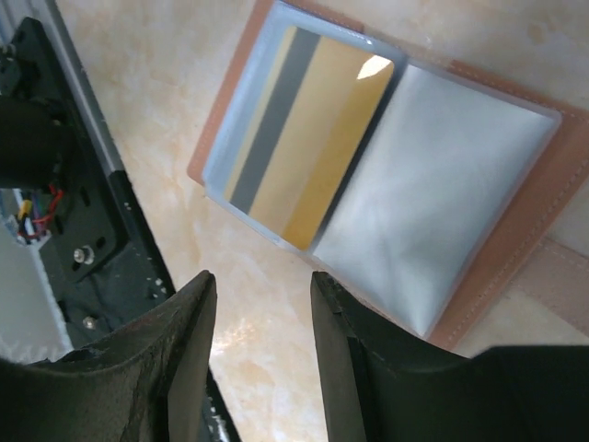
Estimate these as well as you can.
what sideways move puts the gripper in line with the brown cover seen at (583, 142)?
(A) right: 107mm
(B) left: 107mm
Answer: (A)
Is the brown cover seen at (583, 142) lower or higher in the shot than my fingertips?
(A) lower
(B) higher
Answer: (B)
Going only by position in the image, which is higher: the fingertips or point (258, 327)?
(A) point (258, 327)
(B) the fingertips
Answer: (B)
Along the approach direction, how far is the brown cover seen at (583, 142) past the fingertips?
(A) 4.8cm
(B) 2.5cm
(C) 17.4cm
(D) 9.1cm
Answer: (B)
